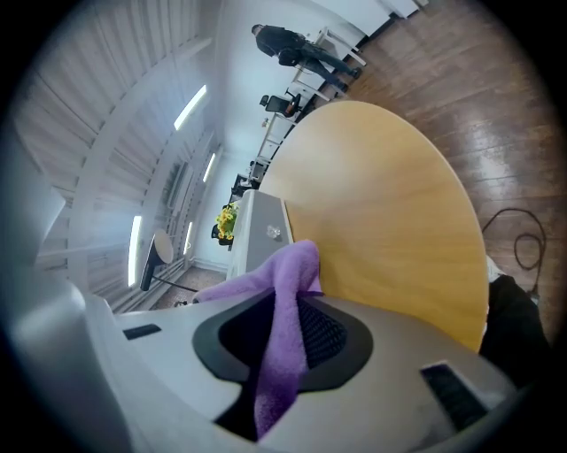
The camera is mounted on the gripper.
**Looking at this photo, what's the depth of the cloth at <288, 301>?
a. 0.414 m b. 0.201 m c. 0.098 m d. 0.048 m**
c

**camera to the spot at pixel <367, 249> distance pls
a. 0.087 m b. 0.045 m**
a

**what's the gap in depth from the spot at pixel <351, 294> to the spot at pixel <283, 223>
a. 0.119 m b. 0.200 m**
a

**Say the depth of the spot at pixel <224, 315>.
a. 0.036 m b. 0.061 m**
b

